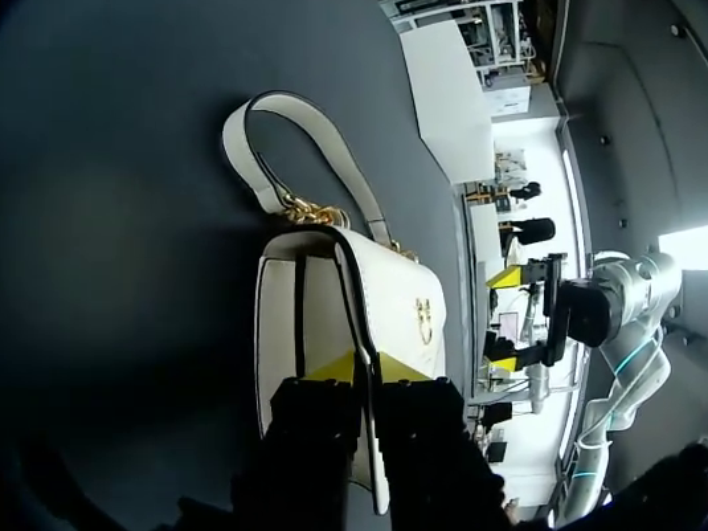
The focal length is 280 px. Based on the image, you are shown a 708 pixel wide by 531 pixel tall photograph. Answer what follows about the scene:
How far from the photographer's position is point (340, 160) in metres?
0.209

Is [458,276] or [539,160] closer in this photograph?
[458,276]

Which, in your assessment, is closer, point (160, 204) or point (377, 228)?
point (160, 204)

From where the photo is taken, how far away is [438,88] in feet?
1.541

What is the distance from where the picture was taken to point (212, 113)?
113 millimetres

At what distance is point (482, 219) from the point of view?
148.9cm

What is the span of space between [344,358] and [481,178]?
31.86 inches

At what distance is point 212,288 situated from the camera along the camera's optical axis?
115 mm

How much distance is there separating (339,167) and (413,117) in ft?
1.161

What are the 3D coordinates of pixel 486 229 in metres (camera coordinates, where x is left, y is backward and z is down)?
(-0.765, -1.487, -0.204)

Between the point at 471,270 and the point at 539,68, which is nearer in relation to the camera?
the point at 471,270

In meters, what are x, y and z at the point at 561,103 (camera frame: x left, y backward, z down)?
(-4.361, -3.942, -3.388)

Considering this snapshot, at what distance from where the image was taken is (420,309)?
0.160 metres

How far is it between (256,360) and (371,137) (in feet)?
0.836

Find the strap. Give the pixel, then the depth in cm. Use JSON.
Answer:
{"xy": [336, 148], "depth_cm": 20.1}

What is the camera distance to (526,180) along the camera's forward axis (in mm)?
4752

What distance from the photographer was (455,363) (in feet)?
2.163

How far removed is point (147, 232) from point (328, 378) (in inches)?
3.47
